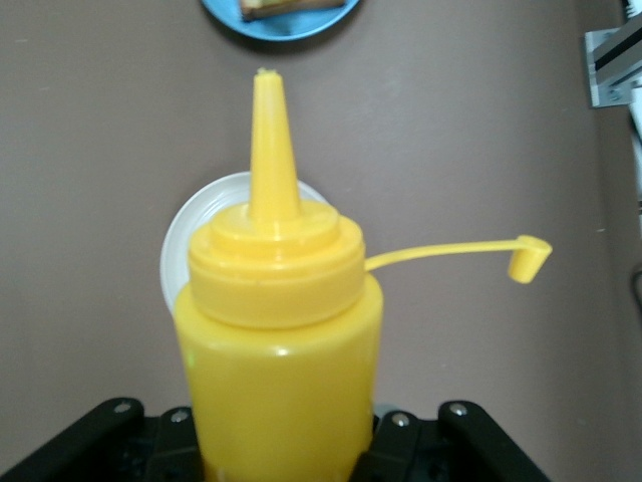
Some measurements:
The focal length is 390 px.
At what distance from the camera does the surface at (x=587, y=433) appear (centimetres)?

41.8

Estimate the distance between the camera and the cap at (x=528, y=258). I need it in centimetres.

40.6

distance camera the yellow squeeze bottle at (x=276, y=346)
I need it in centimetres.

7.1

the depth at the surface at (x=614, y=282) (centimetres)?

41.5

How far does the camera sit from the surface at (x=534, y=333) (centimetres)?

41.8

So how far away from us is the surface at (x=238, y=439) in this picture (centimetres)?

7.8

